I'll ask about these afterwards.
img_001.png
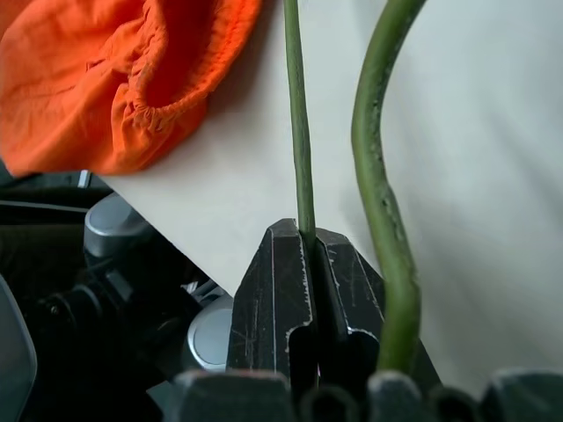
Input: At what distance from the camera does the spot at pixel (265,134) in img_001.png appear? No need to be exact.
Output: About 15 centimeters
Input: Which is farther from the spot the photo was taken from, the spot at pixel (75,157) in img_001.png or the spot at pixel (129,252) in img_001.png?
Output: The spot at pixel (129,252) in img_001.png
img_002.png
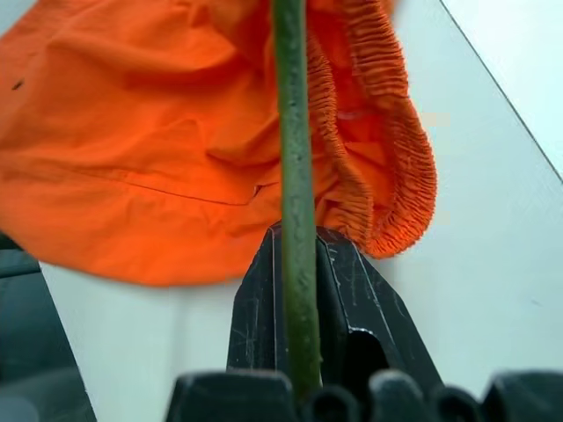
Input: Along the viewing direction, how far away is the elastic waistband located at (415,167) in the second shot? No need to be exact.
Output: About 11 centimeters
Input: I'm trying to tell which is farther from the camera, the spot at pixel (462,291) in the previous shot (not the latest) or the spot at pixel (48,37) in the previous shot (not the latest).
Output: The spot at pixel (48,37) in the previous shot (not the latest)
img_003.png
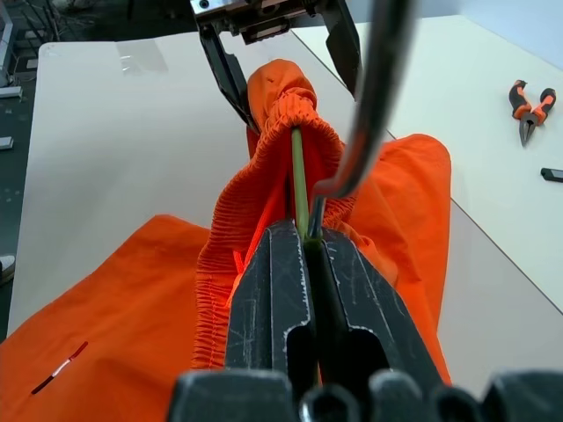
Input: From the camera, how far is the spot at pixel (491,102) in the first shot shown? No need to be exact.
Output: About 11 centimeters
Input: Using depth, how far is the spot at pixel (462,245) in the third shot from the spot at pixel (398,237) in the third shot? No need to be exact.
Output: About 8 centimeters
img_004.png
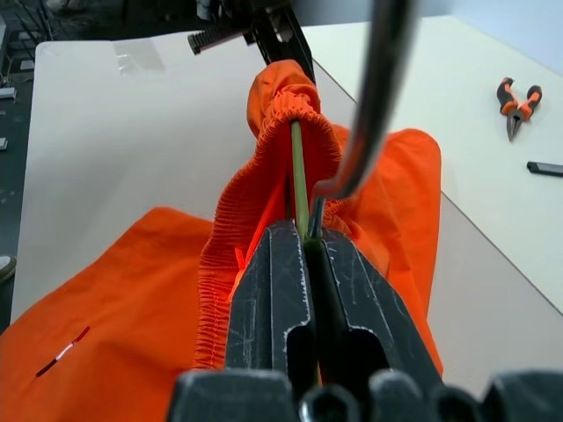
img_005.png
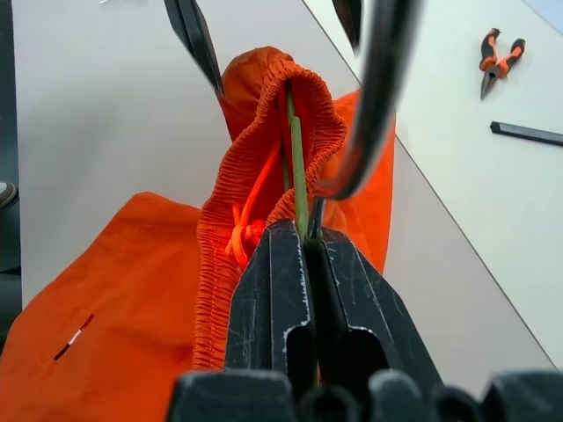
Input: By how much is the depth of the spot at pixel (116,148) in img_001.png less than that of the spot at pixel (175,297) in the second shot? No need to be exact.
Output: 4 centimeters
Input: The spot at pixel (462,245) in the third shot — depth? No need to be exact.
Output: About 31 centimeters
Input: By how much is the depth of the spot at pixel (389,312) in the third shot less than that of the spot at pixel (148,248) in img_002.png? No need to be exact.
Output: 16 centimeters
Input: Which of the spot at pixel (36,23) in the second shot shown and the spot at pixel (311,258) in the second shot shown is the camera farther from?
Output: The spot at pixel (36,23) in the second shot shown
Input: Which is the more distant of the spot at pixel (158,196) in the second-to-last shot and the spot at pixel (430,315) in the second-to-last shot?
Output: The spot at pixel (158,196) in the second-to-last shot
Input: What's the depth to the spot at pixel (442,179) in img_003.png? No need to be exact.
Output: About 34 centimeters
